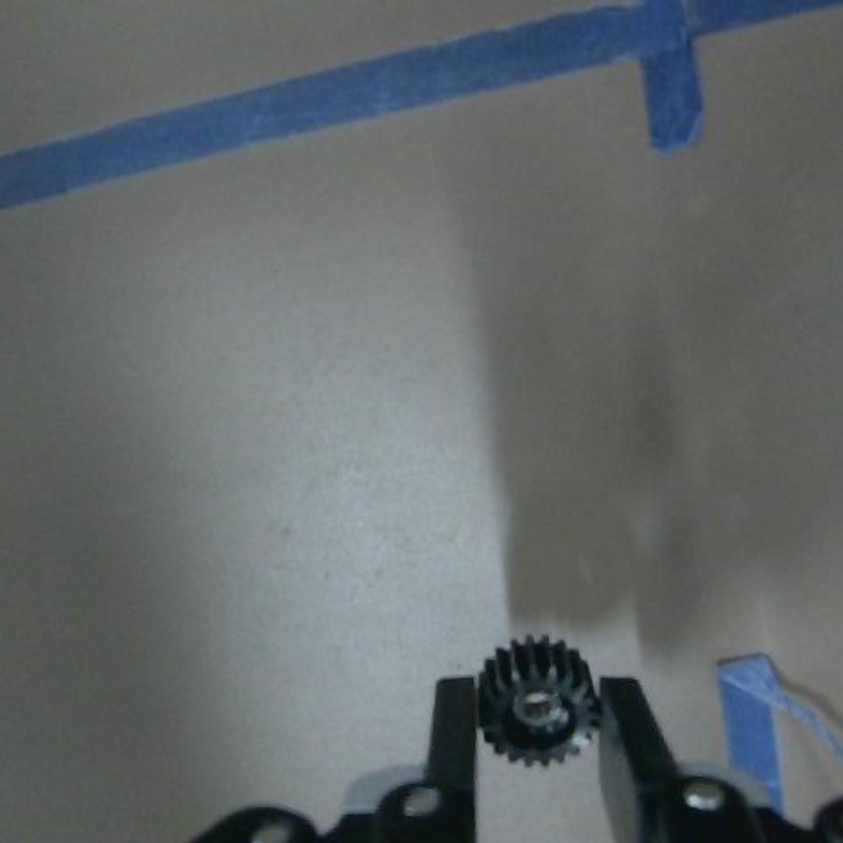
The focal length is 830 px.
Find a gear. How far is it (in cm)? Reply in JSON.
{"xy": [537, 695], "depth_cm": 15.5}
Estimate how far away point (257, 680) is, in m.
0.193
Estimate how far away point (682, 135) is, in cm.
15.0
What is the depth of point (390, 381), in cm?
17.0
